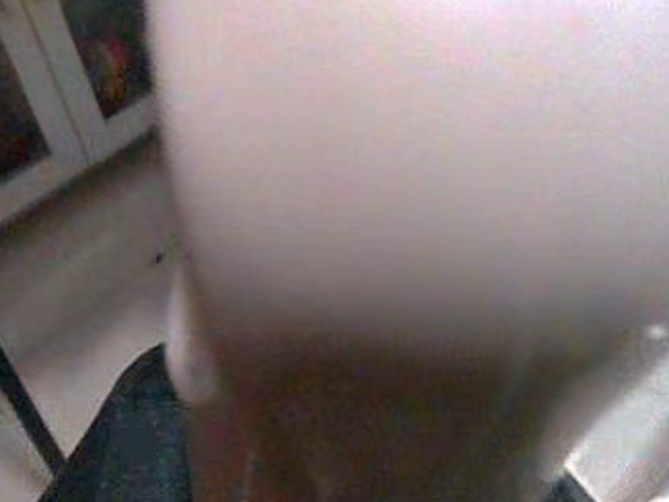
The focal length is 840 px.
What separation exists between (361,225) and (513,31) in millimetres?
16

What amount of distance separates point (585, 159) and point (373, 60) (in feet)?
0.051

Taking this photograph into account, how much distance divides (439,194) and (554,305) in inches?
0.48

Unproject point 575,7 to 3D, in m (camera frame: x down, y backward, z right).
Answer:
(-0.016, -0.059, 0.016)

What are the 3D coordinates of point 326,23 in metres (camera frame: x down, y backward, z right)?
(-0.015, -0.058, -0.001)

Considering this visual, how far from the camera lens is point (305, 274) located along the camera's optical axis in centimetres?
5.9

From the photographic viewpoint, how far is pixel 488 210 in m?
0.058

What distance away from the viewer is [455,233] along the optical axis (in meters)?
0.058

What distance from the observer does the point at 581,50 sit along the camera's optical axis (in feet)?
0.192

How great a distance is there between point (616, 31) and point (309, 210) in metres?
0.024

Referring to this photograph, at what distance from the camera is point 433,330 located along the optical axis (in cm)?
5.9

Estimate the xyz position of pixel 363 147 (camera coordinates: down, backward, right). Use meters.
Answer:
(-0.007, -0.057, 0.002)

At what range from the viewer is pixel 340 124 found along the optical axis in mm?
57

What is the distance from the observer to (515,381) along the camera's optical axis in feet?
0.208

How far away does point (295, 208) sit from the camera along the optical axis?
58 mm

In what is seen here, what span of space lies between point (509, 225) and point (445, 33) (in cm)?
1.3

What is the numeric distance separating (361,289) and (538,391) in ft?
0.057

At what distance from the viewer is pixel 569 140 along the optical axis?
0.058m
